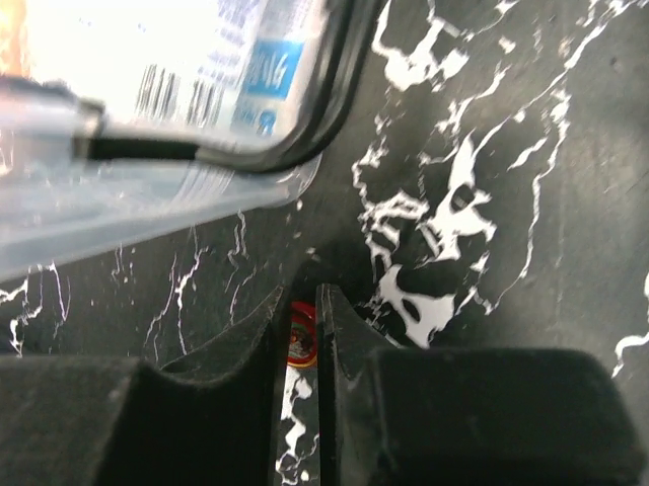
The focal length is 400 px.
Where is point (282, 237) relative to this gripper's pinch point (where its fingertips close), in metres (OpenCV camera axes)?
(-0.009, -0.020, 0.006)

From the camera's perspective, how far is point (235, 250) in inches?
6.50

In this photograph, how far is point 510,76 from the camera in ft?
0.38

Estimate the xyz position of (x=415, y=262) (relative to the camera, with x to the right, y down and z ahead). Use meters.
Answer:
(0.031, 0.006, 0.138)

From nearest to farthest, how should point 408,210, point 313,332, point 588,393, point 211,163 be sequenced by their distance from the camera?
point 588,393
point 211,163
point 408,210
point 313,332

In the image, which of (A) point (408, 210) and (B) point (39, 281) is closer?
(A) point (408, 210)

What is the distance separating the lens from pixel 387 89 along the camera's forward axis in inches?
5.13

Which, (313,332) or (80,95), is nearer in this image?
(80,95)

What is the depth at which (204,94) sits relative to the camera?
108mm

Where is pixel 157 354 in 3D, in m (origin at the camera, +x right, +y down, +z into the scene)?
(-0.082, 0.053, 0.194)

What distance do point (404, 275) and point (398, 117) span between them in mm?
54

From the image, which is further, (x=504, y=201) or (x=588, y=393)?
(x=504, y=201)

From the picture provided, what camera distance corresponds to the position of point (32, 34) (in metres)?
0.12

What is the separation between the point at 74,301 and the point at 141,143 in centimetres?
18.6

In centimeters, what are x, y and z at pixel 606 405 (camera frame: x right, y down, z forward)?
(2.3, 1.3, 3.2)

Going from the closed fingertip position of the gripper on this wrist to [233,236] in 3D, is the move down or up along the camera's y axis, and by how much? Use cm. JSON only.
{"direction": "up", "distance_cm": 2.1}

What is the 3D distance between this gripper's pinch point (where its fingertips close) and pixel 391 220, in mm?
42

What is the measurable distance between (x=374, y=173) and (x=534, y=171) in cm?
5.0

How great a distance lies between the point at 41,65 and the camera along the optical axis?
0.12 m

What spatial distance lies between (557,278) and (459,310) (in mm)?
31

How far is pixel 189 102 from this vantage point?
0.11 m

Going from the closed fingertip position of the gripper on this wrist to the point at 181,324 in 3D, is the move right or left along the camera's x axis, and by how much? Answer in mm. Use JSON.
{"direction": "left", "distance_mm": 59}

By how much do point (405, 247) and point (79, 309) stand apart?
17.6cm

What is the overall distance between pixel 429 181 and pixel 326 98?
45mm

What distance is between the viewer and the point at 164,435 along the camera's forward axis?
36 mm

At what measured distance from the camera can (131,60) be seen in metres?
0.11

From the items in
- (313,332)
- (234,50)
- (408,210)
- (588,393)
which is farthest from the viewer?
(313,332)
